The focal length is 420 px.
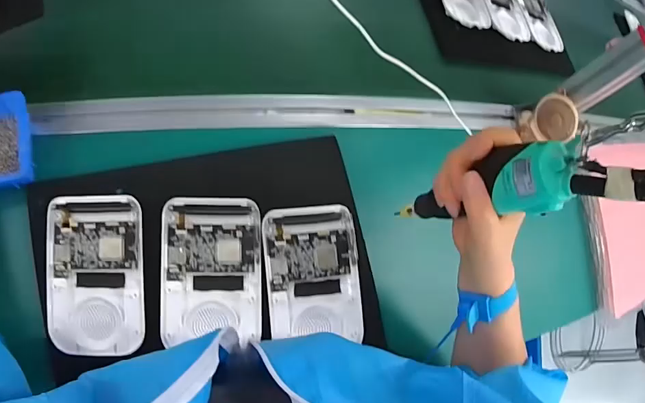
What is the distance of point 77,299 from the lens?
34.6 centimetres

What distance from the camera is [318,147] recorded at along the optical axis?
0.470 metres

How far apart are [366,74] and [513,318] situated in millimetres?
501

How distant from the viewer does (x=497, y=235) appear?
290mm

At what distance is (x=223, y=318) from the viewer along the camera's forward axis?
38.8cm

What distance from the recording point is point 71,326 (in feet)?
1.105

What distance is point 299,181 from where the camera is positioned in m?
0.443

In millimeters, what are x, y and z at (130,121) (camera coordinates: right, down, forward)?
(-207, -88, 420)

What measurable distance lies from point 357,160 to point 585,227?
43.0 cm

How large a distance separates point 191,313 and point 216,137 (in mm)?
187

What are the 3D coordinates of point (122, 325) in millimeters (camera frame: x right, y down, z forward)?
(-183, 120, 354)

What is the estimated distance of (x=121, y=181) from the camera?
1.249 ft

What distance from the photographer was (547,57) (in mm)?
666

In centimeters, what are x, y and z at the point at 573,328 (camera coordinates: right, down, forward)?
(105.5, 50.1, 143.7)

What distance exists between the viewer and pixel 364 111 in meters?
0.523
